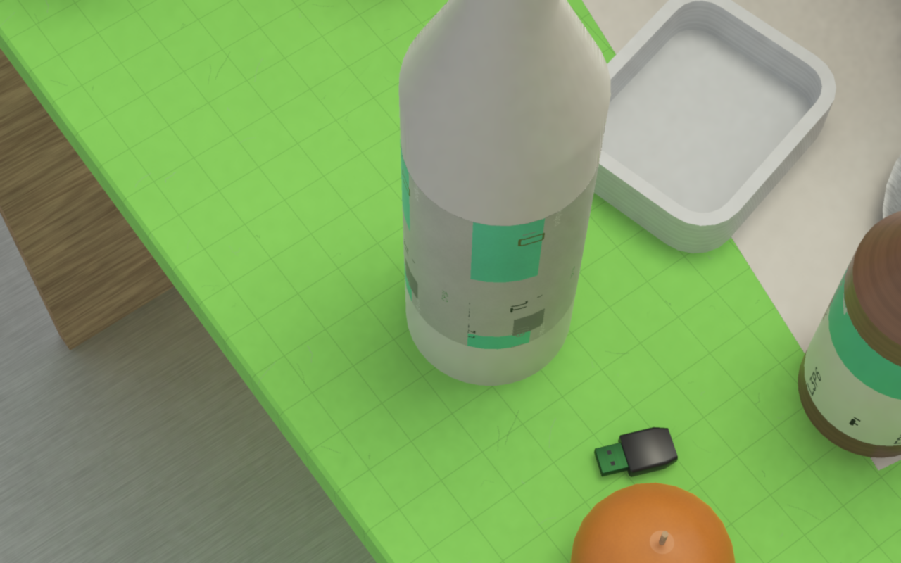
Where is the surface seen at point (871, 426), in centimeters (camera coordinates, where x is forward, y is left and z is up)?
(69.6, -17.8, -6.1)

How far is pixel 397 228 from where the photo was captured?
0.773m

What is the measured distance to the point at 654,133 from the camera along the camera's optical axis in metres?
0.794

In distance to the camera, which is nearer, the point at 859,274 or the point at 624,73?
the point at 859,274

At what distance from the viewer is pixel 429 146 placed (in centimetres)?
57.6

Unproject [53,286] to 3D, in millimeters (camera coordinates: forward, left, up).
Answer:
(1422, 343, -5)

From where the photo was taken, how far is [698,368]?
0.743m

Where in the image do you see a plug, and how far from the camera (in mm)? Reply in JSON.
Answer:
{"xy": [638, 452], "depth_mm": 716}

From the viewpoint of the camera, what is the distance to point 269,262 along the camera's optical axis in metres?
0.765

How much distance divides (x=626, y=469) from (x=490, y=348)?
81 millimetres

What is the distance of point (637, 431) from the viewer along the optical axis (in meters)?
0.721

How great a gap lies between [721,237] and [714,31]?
0.389 feet

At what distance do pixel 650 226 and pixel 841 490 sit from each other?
5.86 inches

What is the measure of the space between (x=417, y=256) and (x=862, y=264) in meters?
0.175

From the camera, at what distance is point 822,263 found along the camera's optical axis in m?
0.767

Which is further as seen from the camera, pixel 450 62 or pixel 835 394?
pixel 835 394

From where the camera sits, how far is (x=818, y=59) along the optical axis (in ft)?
2.578

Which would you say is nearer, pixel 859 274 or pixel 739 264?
pixel 859 274
